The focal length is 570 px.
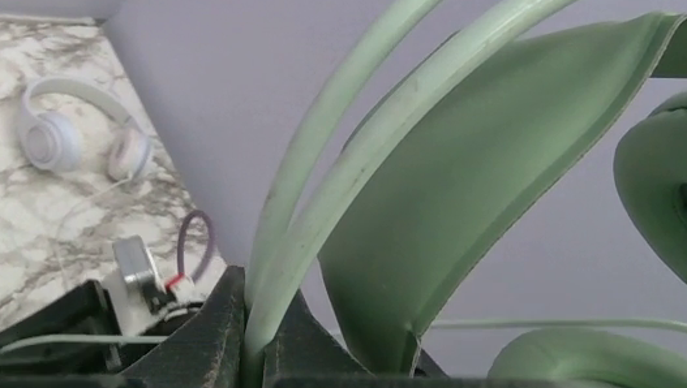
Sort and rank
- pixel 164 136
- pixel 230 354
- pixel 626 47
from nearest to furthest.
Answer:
pixel 230 354
pixel 626 47
pixel 164 136

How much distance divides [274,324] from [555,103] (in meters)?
0.065

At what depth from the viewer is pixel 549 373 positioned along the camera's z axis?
0.222 m

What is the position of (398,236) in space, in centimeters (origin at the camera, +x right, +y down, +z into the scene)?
(1.0, 0.8, 11.3)

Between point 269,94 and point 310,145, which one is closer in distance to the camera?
point 310,145

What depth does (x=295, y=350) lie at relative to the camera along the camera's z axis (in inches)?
3.44

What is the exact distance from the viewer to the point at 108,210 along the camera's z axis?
81.6 cm

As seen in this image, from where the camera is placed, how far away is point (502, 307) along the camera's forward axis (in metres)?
0.831

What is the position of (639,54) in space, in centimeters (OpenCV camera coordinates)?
(5.3, -2.5, 10.8)

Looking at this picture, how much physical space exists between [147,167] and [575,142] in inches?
32.09

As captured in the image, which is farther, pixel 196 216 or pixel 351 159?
pixel 196 216

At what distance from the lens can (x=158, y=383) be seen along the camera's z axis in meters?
0.070

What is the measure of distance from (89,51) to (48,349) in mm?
666

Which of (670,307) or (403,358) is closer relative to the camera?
(403,358)

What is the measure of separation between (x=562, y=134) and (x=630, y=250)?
2.379 ft

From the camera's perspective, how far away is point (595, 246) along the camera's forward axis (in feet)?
2.510

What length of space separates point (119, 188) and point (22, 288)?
0.238 m

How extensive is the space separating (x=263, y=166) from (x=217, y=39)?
0.224 meters

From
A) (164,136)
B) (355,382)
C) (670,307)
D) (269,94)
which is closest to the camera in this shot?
(355,382)

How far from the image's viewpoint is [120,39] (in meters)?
1.012

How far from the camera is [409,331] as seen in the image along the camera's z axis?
11.0 cm

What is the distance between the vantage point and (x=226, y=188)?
38.74 inches

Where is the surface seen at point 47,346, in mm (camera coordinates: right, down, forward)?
(-228, 118, 411)
